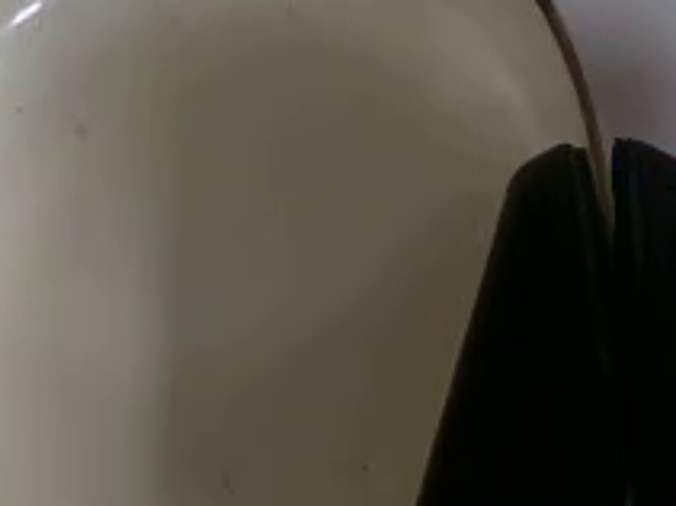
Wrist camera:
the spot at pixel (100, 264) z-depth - 187mm
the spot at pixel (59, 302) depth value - 190mm
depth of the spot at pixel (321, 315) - 171mm
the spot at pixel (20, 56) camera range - 192mm
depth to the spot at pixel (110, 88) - 185mm
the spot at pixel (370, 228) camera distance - 167mm
